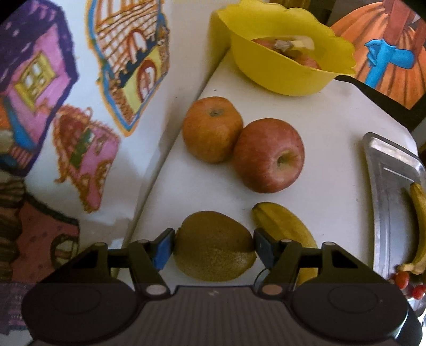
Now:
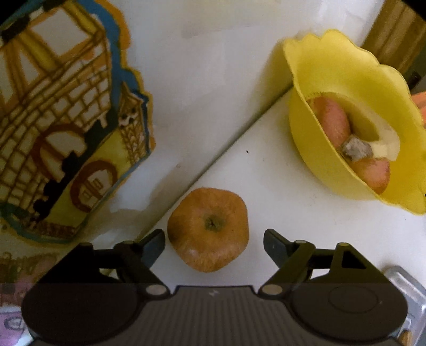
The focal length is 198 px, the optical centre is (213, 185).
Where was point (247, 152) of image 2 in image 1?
[215, 90]
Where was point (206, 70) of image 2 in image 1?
[185, 25]
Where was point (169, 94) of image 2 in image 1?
[173, 34]
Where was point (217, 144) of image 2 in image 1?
[195, 85]
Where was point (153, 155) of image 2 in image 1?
[168, 76]
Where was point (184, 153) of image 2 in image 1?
[181, 82]
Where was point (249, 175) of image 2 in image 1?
hidden
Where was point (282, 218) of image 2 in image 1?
hidden
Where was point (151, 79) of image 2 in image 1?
[168, 23]
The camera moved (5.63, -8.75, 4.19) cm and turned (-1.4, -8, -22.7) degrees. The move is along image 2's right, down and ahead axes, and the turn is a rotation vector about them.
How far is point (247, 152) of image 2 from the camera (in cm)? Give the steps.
Match in image 1: (215, 90)
Lens distortion: too large to triangulate
Depth ≈ 21.3 cm
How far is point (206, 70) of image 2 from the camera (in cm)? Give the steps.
Match in image 1: (185, 25)
Lens distortion: too large to triangulate
Depth ≈ 9.2 cm
